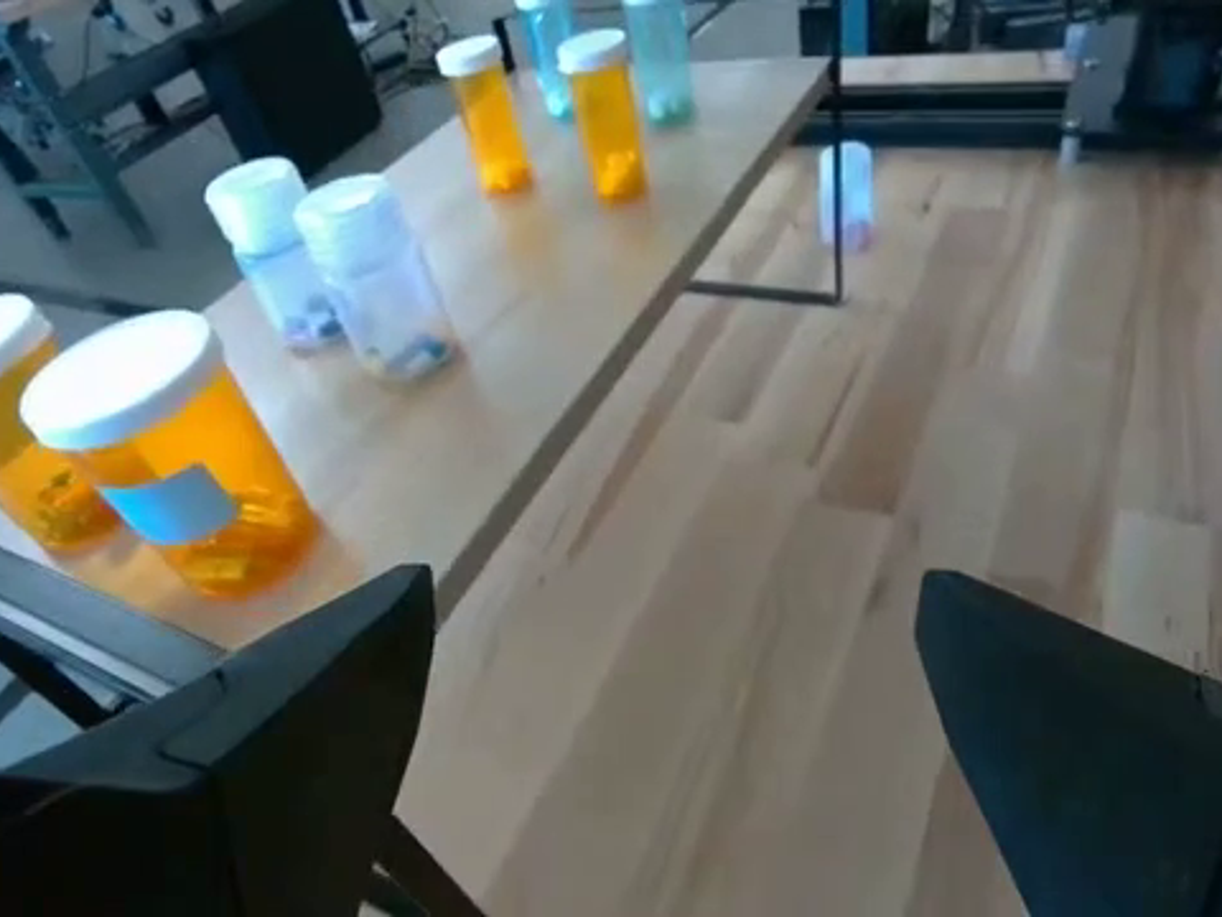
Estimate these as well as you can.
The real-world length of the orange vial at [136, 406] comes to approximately 7.8 cm.
